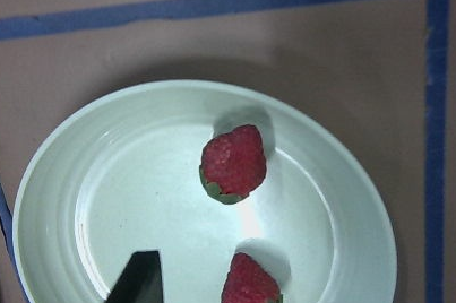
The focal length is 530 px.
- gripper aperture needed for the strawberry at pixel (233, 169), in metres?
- 0.031 metres
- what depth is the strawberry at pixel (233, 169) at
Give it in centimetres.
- 23.8 centimetres
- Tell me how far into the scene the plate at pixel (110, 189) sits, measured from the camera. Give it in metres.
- 0.276 metres
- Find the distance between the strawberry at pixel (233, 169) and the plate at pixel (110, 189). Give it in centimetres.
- 7.8 centimetres
